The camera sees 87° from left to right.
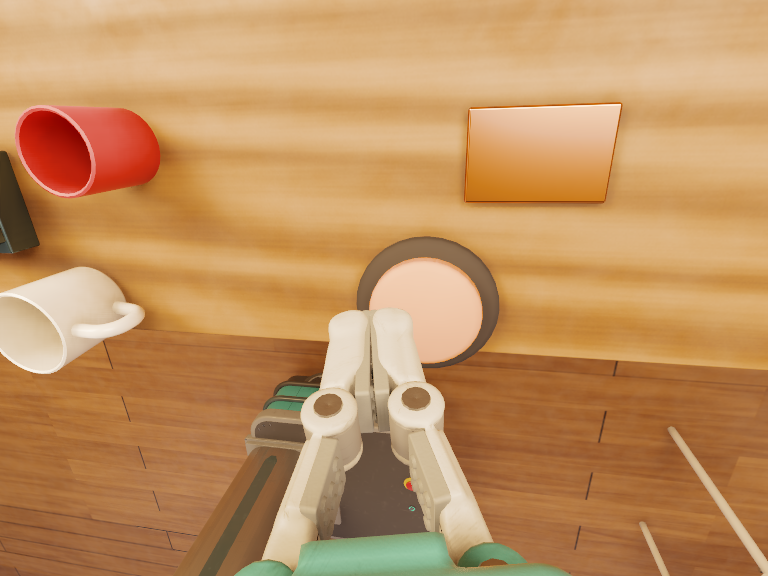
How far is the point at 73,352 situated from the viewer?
12.42 inches

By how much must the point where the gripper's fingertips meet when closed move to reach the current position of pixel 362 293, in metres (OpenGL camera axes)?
(-0.013, 0.014, -0.192)

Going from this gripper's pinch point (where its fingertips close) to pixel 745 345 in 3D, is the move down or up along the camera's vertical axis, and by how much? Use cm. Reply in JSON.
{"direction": "down", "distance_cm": 2.2}

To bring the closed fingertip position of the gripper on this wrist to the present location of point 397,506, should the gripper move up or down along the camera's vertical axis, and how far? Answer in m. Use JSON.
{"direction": "down", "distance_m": 0.641}

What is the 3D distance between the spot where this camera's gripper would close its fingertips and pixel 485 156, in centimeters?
19.0

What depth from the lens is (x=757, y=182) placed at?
24.7 cm

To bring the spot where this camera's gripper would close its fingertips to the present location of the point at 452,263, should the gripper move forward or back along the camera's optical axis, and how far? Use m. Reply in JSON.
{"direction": "forward", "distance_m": 0.170}

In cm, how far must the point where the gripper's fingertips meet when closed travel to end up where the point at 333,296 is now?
21.2

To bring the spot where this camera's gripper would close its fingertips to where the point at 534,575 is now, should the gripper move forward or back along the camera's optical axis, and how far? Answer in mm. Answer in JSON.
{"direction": "back", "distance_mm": 67}

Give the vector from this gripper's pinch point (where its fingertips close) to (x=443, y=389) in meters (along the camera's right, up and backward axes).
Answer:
(0.203, -0.322, -1.236)

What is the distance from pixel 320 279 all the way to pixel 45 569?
3.106m

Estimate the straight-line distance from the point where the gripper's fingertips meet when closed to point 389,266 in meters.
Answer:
0.183

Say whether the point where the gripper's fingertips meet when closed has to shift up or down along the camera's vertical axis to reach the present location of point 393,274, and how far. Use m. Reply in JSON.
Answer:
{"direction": "up", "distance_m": 0.028}

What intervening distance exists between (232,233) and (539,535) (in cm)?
170.9

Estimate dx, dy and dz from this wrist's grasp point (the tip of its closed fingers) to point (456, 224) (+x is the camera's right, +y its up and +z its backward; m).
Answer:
(0.055, 0.064, -0.169)

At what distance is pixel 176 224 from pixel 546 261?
28.8 cm

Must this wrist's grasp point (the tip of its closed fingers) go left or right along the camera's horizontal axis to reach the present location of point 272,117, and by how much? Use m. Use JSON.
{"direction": "left", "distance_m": 0.074}

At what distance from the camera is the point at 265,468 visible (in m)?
1.115

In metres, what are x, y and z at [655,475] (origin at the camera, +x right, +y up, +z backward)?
(0.900, -0.621, -1.339)

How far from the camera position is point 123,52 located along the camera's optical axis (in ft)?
0.927
